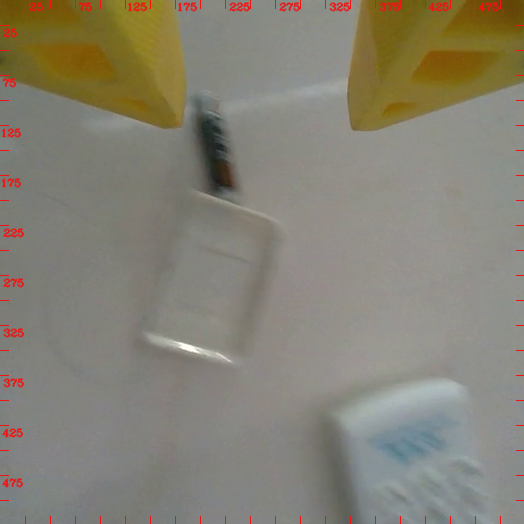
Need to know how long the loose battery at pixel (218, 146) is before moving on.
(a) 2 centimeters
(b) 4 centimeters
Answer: b
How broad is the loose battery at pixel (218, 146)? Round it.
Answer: 1 centimeter
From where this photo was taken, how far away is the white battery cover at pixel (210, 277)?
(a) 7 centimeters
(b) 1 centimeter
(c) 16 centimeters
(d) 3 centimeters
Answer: c
